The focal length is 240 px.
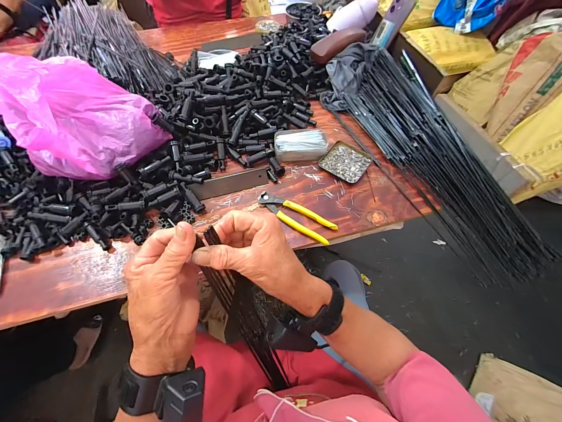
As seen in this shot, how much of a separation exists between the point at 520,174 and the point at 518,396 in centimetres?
91.0

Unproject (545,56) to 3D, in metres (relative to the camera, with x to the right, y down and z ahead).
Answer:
(1.131, -0.658, 1.039)

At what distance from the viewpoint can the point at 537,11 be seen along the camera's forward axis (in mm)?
1100

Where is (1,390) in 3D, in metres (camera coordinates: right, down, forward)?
(-0.858, 0.551, 0.744)

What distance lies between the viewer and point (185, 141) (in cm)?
53.8

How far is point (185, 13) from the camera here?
36.76 inches

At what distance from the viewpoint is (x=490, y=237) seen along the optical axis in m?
0.458

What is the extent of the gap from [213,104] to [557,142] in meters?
1.337

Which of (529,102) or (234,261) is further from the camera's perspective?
(529,102)

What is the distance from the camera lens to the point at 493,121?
4.078 feet

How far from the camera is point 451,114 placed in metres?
0.544

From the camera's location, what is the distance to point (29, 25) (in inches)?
45.37

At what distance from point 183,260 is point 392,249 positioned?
1.209m

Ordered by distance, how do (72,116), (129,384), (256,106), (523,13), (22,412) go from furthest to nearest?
(523,13) > (22,412) > (256,106) > (72,116) > (129,384)

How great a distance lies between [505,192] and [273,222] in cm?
50.2

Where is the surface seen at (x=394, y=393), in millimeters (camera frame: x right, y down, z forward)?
(132, 212, 282)

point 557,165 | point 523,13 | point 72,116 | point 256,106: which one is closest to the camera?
point 72,116

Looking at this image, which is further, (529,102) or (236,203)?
(529,102)

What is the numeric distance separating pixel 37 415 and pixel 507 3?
2658 mm

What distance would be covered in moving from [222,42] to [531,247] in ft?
3.092

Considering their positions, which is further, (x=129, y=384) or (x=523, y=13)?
(x=523, y=13)

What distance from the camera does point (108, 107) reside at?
0.466m

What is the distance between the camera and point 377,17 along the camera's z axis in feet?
2.265
